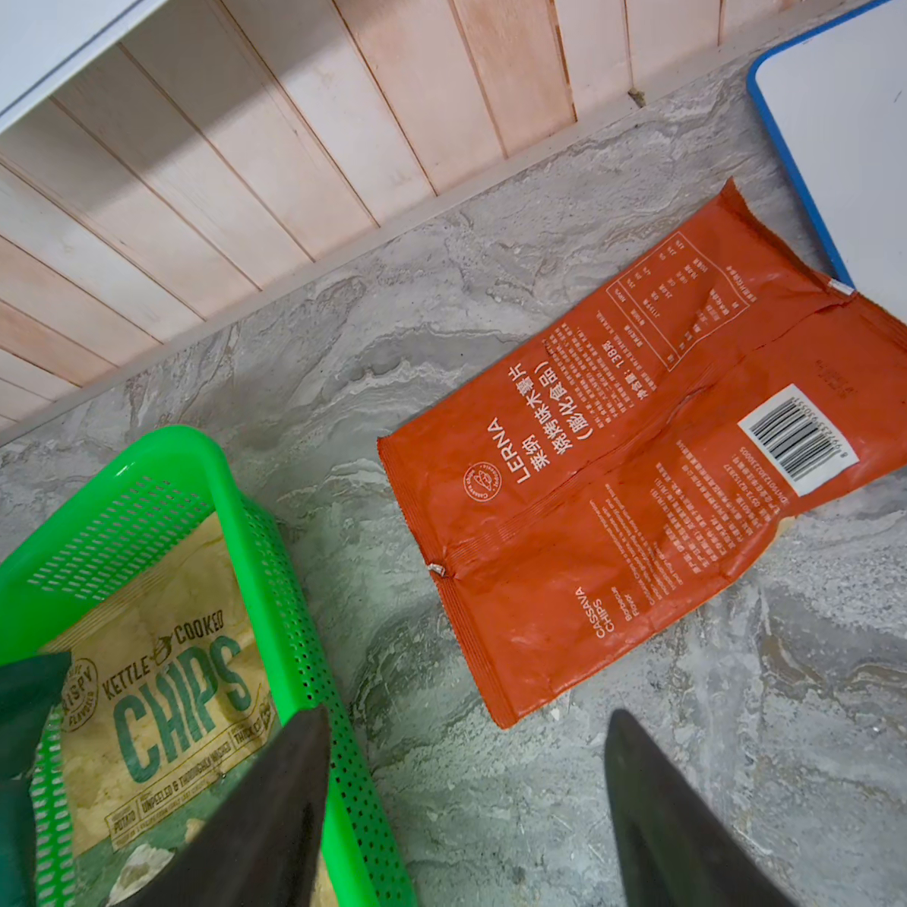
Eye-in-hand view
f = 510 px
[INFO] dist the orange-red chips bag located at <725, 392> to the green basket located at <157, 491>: 390 mm.
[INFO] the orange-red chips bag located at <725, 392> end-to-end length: 291 mm.
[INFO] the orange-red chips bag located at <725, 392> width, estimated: 186 mm.
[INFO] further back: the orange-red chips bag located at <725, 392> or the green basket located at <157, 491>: The green basket.
